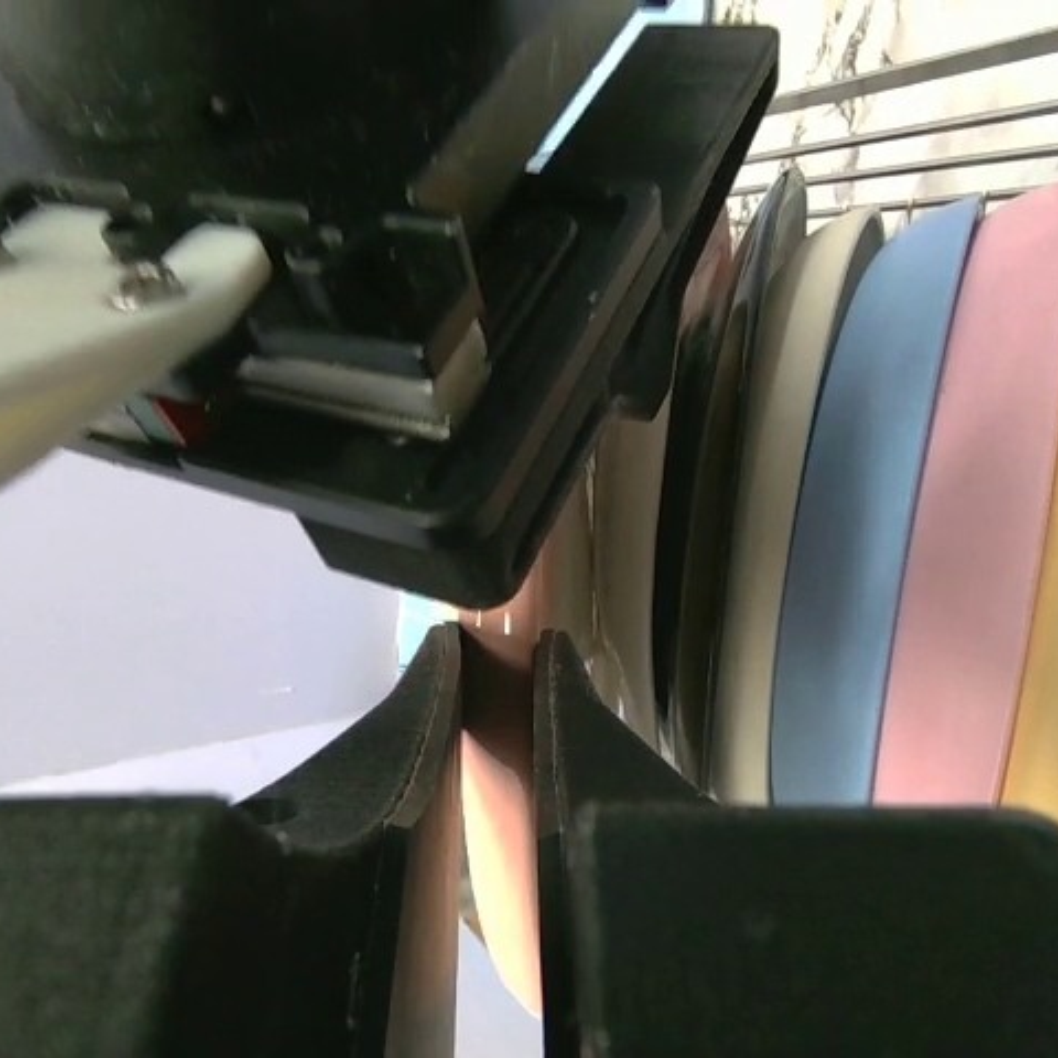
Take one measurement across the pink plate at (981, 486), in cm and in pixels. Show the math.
Physical size ≈ 2.2 cm
Opposite edges: (921, 486), (1050, 507)
Apparent size = sqrt((1050 - 921)^2 + (507 - 486)^2) = 131 px
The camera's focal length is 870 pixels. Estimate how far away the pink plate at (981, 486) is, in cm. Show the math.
Distance = focal length * physical size / apparent size = 870 * 2.2 / 131 = 14.6 cm
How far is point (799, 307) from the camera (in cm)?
20.1
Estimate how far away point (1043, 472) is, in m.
0.145
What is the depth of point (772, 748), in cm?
19.8
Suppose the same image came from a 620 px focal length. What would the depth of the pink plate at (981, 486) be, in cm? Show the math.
Distance = focal length * physical size / apparent size = 620 * 2.2 / 131 = 10.4 cm
